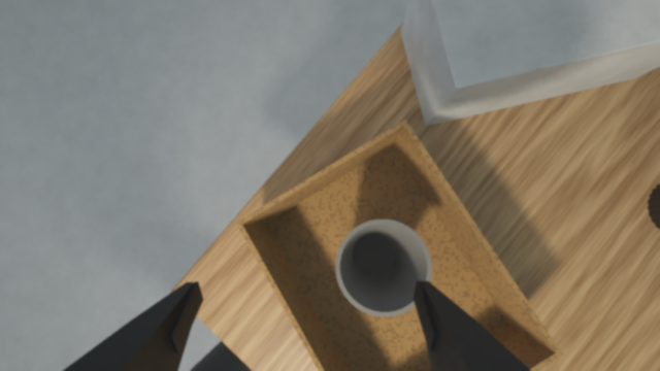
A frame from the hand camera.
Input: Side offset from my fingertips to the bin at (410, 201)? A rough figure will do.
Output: Probably 9 centimetres right.
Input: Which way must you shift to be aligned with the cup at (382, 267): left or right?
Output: right
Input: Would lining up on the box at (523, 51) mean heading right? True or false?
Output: True.
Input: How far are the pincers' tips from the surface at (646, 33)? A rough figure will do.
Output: About 29 centimetres straight-line.
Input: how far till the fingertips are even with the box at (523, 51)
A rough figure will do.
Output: 14 centimetres in the pointing direction.
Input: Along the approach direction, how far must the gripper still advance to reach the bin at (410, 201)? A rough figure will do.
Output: Roughly 15 centimetres.
